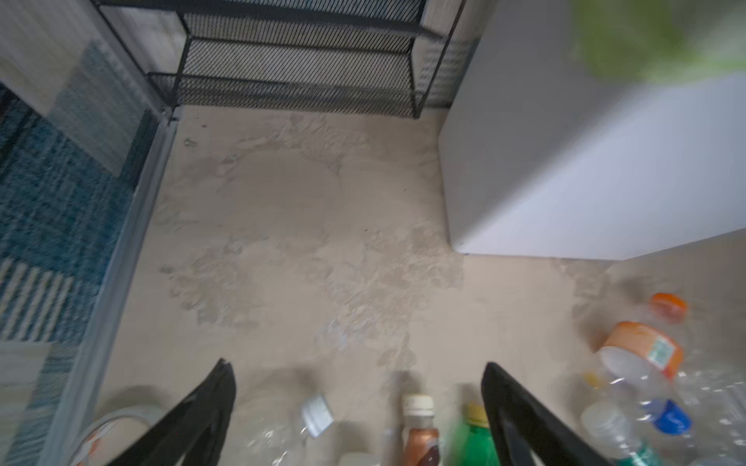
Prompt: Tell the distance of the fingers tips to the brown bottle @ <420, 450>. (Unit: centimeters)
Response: 22.0

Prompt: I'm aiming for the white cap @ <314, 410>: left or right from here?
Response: left

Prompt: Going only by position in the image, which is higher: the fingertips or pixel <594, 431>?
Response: the fingertips

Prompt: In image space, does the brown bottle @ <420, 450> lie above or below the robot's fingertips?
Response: below

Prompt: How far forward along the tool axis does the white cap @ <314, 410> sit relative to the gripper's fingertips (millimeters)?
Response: 86

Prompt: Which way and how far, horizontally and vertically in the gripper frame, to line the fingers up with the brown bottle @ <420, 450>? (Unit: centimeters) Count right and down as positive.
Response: [6.1, 20.0]

